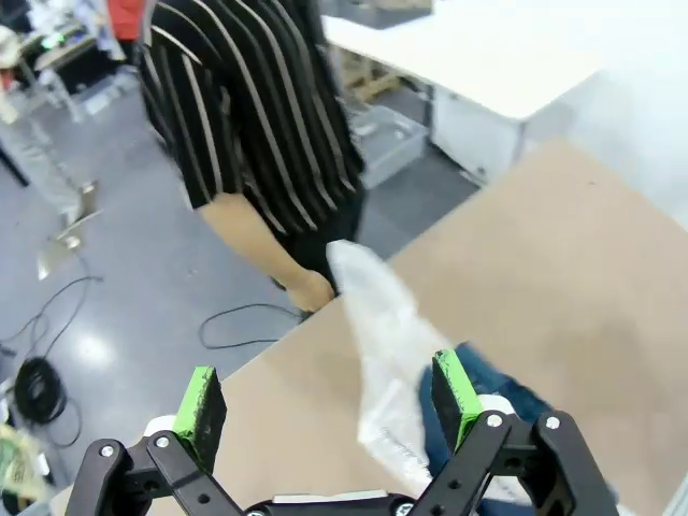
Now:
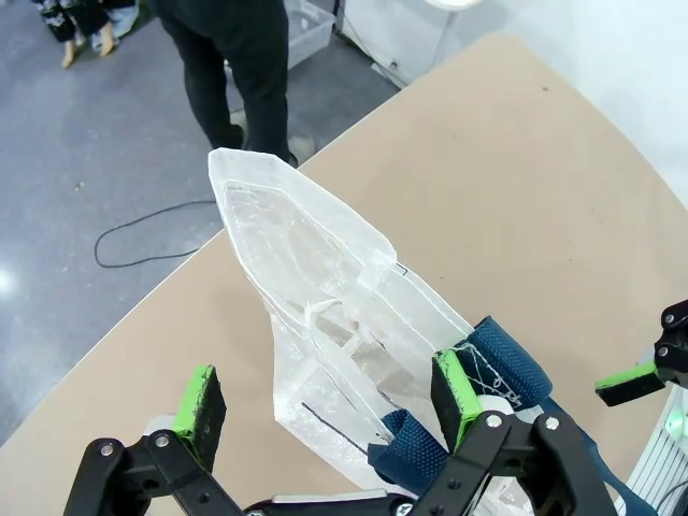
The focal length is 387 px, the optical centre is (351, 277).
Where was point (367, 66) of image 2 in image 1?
[457, 173]
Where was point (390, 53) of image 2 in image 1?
[476, 160]
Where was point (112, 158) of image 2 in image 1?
[224, 250]
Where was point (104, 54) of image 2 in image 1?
hidden
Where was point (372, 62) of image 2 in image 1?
[462, 170]
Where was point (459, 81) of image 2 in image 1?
[520, 185]
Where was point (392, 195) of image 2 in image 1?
[465, 280]
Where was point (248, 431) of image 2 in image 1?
[339, 454]
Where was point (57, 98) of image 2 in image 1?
[172, 189]
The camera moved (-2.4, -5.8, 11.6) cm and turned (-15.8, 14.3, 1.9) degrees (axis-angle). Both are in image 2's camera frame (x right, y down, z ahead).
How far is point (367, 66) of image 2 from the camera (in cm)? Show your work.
In image 1: (457, 173)
Lens distortion: too large to triangulate
Depth by eye ≈ 173.2 cm
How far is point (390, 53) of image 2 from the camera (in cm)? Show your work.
In image 1: (476, 160)
Lens distortion: too large to triangulate
Depth by eye ≈ 161.9 cm
